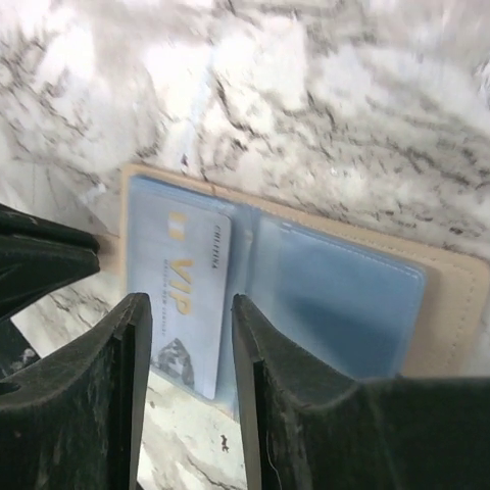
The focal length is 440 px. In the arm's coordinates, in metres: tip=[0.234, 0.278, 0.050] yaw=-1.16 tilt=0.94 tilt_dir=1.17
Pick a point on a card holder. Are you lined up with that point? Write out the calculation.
Card holder: pixel (339, 293)
Spot straight below the gripper: (249, 281)
Error right in the picture ≈ 0.036 m
Error up in the picture ≈ 0.003 m
Picture right, in the arm's axes = (cos(yaw), sin(yaw)) = (cos(-1.16), sin(-1.16)) = (0.399, -0.917)
Picture up, in the arm's axes = (-sin(yaw), cos(yaw)) = (0.917, 0.399)
Move = error right × picture right + error up × picture up = 0.036 × (0.399, -0.917) + 0.003 × (0.917, 0.399) = (0.017, -0.032) m
Goal = tip + move = (0.234, 0.278) + (0.017, -0.032) = (0.251, 0.246) m
Length of the move = √(0.017² + (-0.032)²) = 0.036 m
Lined up (within 0.02 m)? 0.036 ≥ 0.02, so no
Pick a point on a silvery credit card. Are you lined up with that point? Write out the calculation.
Silvery credit card: pixel (177, 232)
Spot straight below the gripper: (249, 281)
Error right in the picture ≈ -0.037 m
Error up in the picture ≈ 0.015 m
Picture right, in the arm's axes = (cos(yaw), sin(yaw)) = (cos(-1.16), sin(-1.16)) = (0.399, -0.917)
Picture up, in the arm's axes = (-sin(yaw), cos(yaw)) = (0.917, 0.399)
Move = error right × picture right + error up × picture up = -0.037 × (0.399, -0.917) + 0.015 × (0.917, 0.399) = (-0.001, 0.040) m
Goal = tip + move = (0.234, 0.278) + (-0.001, 0.040) = (0.233, 0.318) m
Length of the move = √((-0.001)² + 0.040²) = 0.040 m
Lined up (within 0.02 m)? 0.040 ≥ 0.02, so no
